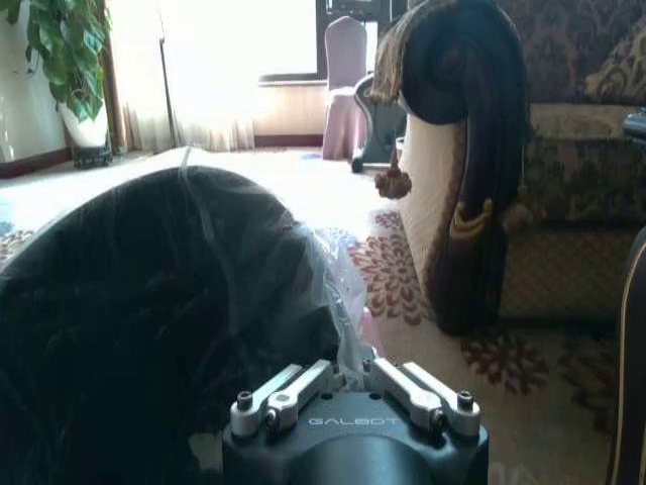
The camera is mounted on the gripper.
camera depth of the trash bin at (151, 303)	0.226 m.
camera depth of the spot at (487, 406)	0.755 m.
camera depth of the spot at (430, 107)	0.802 m.
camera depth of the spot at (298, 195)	2.059 m.
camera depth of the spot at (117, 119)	3.217 m.
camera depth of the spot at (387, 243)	1.486 m.
